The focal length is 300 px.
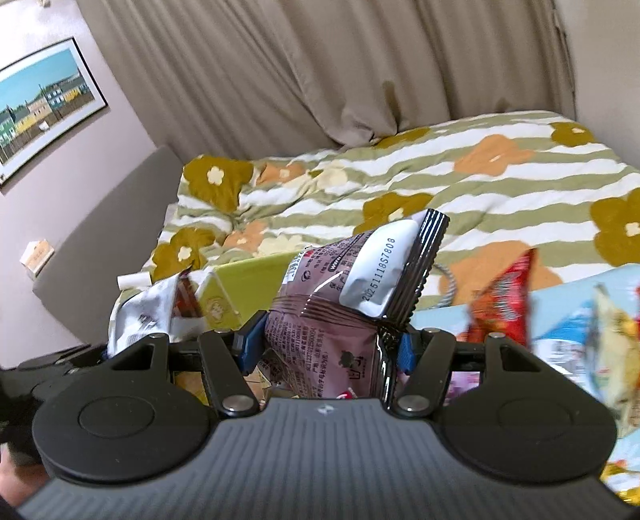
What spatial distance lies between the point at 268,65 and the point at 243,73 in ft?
0.44

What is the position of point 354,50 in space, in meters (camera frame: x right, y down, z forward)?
(0.120, -0.807, 1.020)

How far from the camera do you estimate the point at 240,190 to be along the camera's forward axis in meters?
1.15

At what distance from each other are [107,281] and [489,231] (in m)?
1.34

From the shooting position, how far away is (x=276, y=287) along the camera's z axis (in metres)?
0.41

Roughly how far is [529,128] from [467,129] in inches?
9.82

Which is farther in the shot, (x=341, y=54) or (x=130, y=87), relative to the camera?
(x=130, y=87)

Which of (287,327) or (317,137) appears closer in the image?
(287,327)

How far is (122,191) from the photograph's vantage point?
3.729 ft

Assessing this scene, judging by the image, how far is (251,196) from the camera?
113.3 cm

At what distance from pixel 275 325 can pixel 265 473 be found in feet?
0.27

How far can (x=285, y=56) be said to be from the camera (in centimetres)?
107.4

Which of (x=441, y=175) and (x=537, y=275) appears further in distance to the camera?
(x=441, y=175)

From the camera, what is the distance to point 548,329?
0.907ft

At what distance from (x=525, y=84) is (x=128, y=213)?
6.165 feet

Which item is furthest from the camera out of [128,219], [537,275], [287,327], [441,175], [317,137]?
[317,137]

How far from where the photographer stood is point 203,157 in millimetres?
1160

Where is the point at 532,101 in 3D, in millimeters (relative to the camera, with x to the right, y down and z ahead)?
(947, -669, 995)

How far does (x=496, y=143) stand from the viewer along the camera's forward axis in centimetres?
84.2

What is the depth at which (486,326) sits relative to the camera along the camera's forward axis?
0.824 ft

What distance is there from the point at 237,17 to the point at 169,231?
38.92 inches

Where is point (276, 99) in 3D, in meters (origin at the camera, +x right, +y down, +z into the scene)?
(-0.224, -0.696, 1.257)

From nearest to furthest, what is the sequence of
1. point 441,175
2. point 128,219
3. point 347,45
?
point 441,175 < point 347,45 < point 128,219
